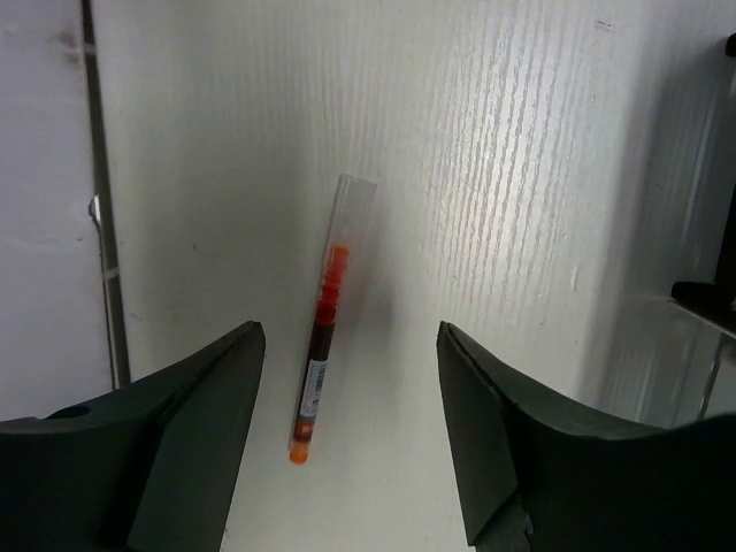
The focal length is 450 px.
### What's the depth of point [31, 224] in this frame?
Approx. 198 mm

### Need the closer of point [281, 468] and point [587, 286] to the camera.
Point [587, 286]

### Camera-to-point [489, 45] range?
Approx. 176 mm

### How far is point [589, 21] from me, looking through this camera?
Approx. 173 mm

### Point [281, 468] is how far from point [489, 45]?
Approx. 218 mm

### How much distance separates the camera from point [528, 338]?
Approx. 209 mm

### Along the viewing direction, how far away is point [644, 182]?
Approx. 188 mm

